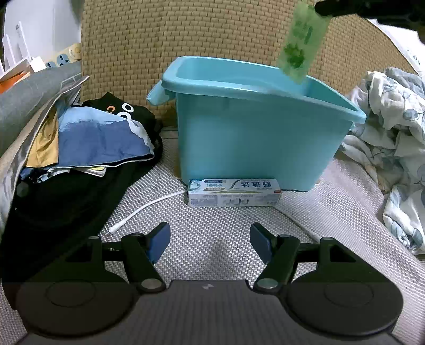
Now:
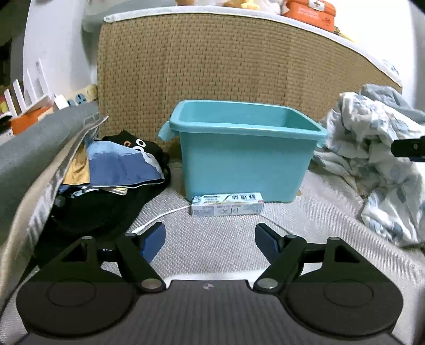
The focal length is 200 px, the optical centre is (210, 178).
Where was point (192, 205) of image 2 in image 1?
[190, 192]
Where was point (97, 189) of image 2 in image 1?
[68, 170]
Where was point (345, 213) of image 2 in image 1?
[366, 211]
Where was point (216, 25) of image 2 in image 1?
out of view
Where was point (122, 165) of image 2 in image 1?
[102, 137]
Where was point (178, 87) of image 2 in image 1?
[178, 43]
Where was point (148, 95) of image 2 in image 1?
[140, 51]
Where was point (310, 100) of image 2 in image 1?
[331, 73]
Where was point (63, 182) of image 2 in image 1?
[25, 165]
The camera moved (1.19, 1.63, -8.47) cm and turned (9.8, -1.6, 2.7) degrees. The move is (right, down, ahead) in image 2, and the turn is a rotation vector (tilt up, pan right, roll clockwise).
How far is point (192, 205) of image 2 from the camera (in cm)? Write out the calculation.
In image 1: (190, 192)
Lens distortion: small
Corrected for the turn = (190, 192) rotated by (-9.8, 1.6, -2.7) degrees = (197, 228)
Parallax in y = 228 - 205 = 23 px
Pixels from centre = 228 - 178 = 50 px
Depth = (focal length * move down - pixels from centre * move ahead) / parallax = (200 * 1.63 - 50 * (-8.47)) / 23 = (326 - (-423.5)) / 23 = 749.5 / 23 = 32.6 cm
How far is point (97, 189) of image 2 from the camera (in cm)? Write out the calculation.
In image 1: (68, 170)
Lens distortion: too large to triangulate
Depth ~ 29.9 cm
